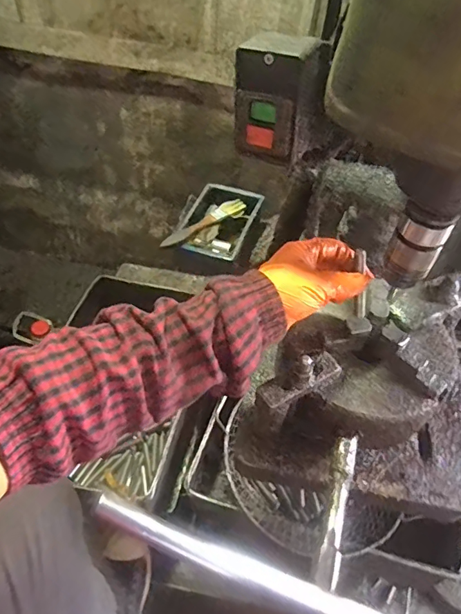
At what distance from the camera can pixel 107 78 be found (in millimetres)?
1374

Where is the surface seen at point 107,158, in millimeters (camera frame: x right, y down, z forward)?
(-437, -528, 1649)

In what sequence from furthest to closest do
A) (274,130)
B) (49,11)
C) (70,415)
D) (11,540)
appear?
1. (49,11)
2. (11,540)
3. (274,130)
4. (70,415)

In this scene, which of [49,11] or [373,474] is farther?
[49,11]

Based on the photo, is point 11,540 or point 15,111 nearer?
point 11,540

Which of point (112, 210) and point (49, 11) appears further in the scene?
point (112, 210)

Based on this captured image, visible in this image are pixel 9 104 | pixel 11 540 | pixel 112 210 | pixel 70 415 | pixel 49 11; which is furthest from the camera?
pixel 112 210

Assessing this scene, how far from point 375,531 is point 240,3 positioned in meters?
1.141

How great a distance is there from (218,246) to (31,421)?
1.393 feet

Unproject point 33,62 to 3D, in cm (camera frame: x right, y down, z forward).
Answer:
(-58.3, -72.2, 137.5)

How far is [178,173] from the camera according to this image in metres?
1.609

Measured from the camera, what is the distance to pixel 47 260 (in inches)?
80.37

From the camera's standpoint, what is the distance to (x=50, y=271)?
6.771ft

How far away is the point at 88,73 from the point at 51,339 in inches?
49.75

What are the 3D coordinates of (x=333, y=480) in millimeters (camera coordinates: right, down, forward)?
(104, 175, 470)

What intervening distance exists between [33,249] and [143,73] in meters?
1.041

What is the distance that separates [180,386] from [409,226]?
0.795 ft

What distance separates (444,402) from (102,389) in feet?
1.410

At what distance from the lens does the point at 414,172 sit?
36.2 cm

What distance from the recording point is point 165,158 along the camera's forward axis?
1.559 meters

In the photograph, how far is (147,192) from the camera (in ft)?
5.556

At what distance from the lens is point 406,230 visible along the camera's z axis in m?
0.408

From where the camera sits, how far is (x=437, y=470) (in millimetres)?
521
